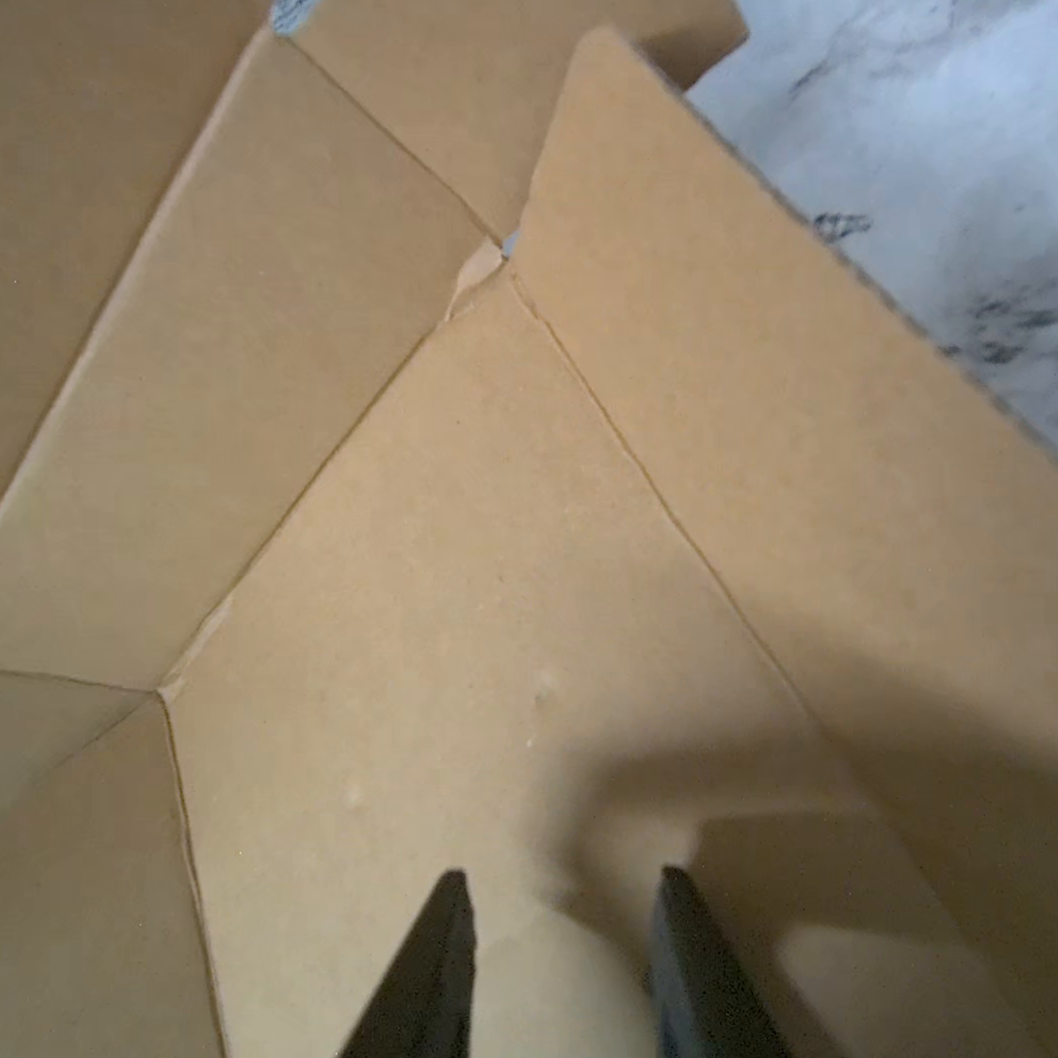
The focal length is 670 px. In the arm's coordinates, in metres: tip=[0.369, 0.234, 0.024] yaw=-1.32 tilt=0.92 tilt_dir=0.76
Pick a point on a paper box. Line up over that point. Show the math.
Paper box: pixel (566, 566)
Going straight down, the gripper lands at: (601, 896)
Gap right in the image: about -0.003 m
Gap up in the image: about 0.048 m
Image right, in the arm's axes = (cos(yaw), sin(yaw)) = (cos(-1.32), sin(-1.32)) = (0.248, -0.969)
Image up, in the arm's axes = (-sin(yaw), cos(yaw)) = (0.969, 0.248)
Move = gap right * image right + gap up * image up = -0.003 * (0.248, -0.969) + 0.048 * (0.969, 0.248) = (0.046, 0.015) m
New position = tip + move = (0.369, 0.234) + (0.046, 0.015) = (0.415, 0.249) m
Distance to move = sqrt(0.046^2 + 0.015^2) = 0.048 m
Lined up before the move (within 0.02 m)? 0.048 >= 0.02, so no
